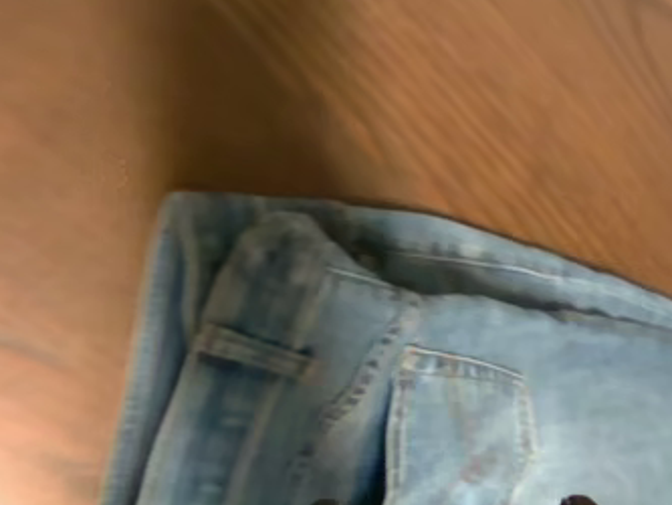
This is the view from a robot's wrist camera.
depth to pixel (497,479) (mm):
389
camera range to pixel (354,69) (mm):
391
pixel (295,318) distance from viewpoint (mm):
305
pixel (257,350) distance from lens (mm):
301
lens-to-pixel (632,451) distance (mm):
451
